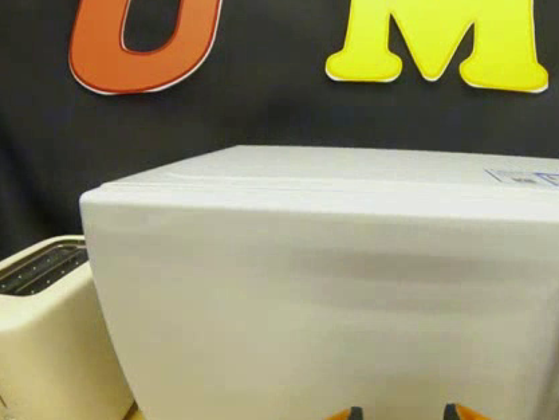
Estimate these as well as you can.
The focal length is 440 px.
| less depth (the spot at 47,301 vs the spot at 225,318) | spot at 225,318 |
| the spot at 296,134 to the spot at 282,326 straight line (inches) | 17 |
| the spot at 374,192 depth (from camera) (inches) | 9 |
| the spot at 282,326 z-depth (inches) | 10 |
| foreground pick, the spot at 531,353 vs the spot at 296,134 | spot at 531,353 |
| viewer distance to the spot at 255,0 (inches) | 24 |
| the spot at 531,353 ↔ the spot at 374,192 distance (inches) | 6 |
